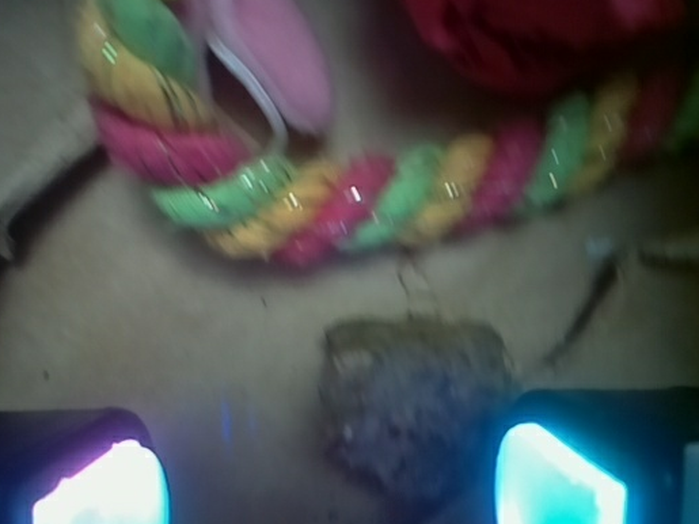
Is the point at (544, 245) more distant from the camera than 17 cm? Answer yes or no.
no
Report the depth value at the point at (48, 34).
That's 8.4 cm.
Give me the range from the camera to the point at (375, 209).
Depth: 8.0 cm.
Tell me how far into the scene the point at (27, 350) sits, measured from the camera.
Roughly 8.7 cm from the viewpoint.
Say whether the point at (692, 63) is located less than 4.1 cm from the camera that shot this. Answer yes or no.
no
